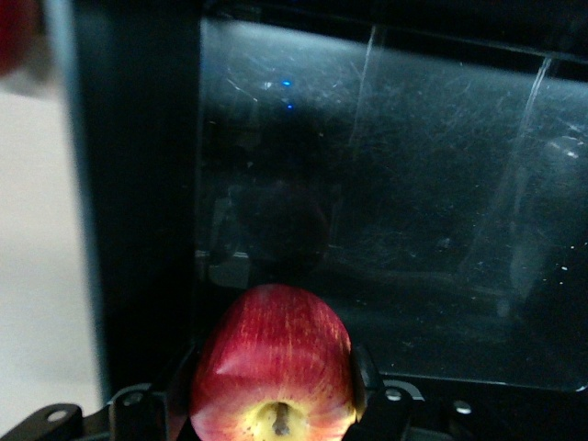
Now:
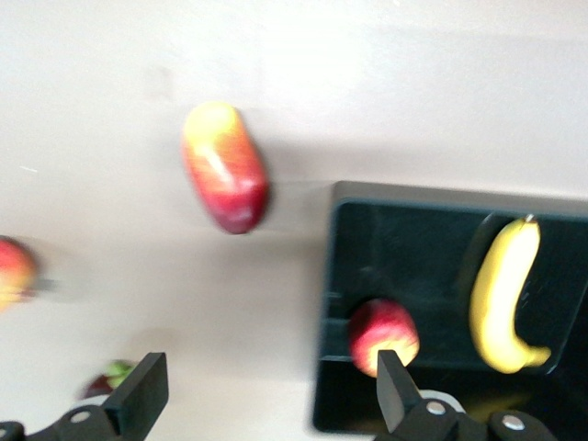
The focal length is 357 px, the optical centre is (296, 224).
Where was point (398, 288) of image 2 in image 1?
[336, 242]
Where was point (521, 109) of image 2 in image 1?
out of view
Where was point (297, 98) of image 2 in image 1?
out of view
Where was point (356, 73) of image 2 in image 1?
out of view
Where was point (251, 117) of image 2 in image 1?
out of view
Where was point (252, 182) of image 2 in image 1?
out of view
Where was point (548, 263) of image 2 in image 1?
out of view
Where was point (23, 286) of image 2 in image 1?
out of view
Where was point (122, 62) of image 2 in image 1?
out of view
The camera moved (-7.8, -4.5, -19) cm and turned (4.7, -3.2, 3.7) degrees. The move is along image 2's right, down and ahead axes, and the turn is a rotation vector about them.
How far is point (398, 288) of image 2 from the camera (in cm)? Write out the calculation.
Match in image 1: (336, 242)
Lens distortion: small
Corrected for the turn = (336, 242) rotated by (-4.7, 3.2, -3.7) degrees = (359, 268)
Disparity in x = 359 - 398 = -39 px
Pixels from centre = 359 - 296 = 63 px
Depth = (focal length × move right - pixels from centre × move ahead) / disparity = (357 × (-7.8) - 63 × (-19)) / (-39) = (-2784.6 - (-1197)) / (-39) = -1587.6 / (-39) = 40.7 cm
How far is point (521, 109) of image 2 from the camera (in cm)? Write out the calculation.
Match in image 1: out of view, so can't triangulate
Estimated depth ≈ 33.9 cm
